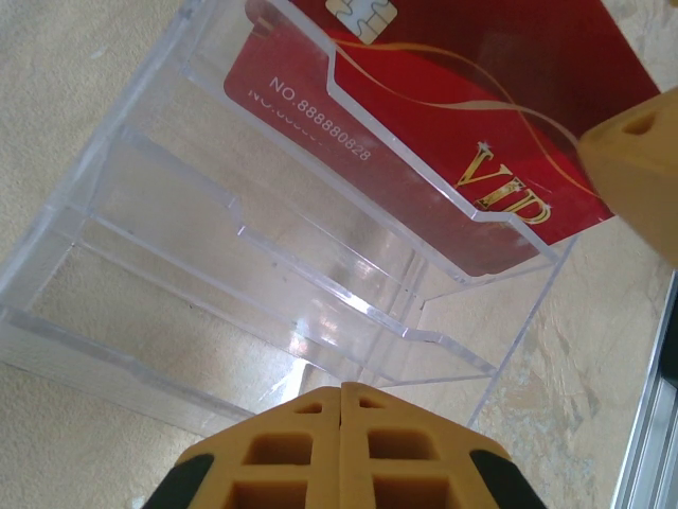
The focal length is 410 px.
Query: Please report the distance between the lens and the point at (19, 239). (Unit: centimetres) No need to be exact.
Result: 10
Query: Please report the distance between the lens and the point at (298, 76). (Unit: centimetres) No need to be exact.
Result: 8
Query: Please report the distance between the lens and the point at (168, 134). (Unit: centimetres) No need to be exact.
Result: 12
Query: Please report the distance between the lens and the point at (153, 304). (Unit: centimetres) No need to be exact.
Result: 11
